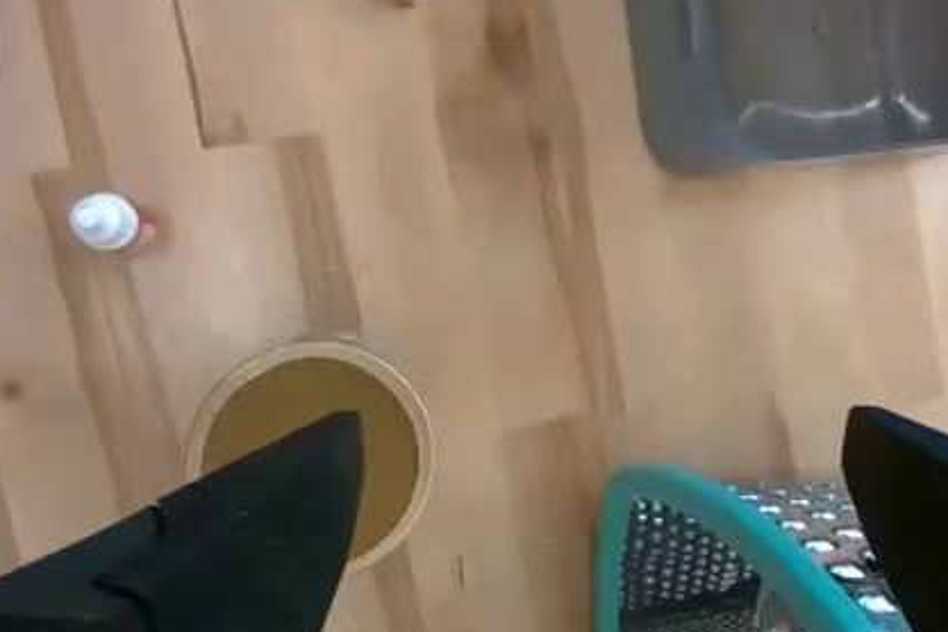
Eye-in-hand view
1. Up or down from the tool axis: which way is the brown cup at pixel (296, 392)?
down
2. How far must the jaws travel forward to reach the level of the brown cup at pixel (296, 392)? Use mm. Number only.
65
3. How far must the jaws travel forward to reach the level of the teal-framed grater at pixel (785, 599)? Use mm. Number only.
62
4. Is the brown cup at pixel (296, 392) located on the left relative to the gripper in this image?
Yes
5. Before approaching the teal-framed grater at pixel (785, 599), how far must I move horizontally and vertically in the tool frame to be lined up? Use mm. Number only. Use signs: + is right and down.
(+52, +82)
